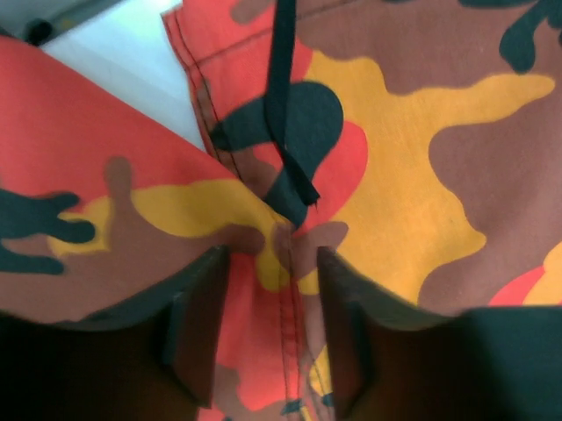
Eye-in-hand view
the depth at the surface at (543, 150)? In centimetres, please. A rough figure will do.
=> 16
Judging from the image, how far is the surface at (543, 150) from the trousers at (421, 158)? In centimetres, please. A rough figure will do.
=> 6
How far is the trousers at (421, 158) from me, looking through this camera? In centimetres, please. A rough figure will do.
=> 16
